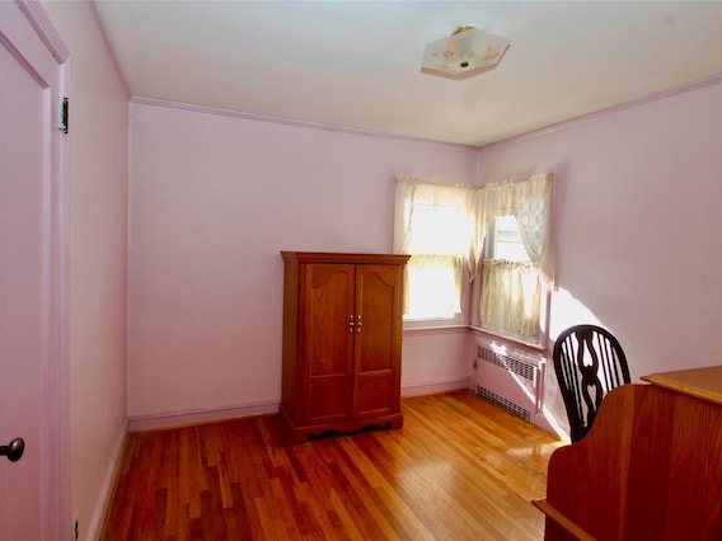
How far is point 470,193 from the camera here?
4.15 m

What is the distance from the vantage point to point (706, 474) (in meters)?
0.79

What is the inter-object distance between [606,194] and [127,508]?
368cm

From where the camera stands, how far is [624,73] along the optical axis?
7.83 ft

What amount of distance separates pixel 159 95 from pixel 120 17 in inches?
41.8

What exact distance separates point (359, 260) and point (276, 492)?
5.51 ft

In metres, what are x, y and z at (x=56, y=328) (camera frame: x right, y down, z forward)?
(-1.04, 0.20, 1.41)

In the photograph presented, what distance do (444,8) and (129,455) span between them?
331cm

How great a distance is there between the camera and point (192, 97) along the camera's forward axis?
3002mm

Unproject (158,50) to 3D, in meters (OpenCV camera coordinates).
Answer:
(-1.13, -1.23, 2.30)

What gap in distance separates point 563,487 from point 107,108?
8.73 ft

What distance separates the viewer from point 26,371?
121 cm

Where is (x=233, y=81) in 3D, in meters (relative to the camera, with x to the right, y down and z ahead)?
(-0.84, -1.24, 2.71)

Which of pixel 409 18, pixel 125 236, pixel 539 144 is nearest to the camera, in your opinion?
pixel 409 18

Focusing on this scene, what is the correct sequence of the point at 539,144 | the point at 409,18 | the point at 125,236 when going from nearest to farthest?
the point at 409,18
the point at 125,236
the point at 539,144

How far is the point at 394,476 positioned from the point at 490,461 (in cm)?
72

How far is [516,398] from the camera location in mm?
3696

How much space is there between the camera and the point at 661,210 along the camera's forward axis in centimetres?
265

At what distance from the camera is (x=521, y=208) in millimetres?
3606

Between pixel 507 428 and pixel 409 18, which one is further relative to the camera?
pixel 507 428

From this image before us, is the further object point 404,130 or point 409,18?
point 404,130

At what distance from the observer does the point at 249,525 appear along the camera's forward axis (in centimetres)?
219

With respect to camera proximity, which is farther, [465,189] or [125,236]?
[465,189]
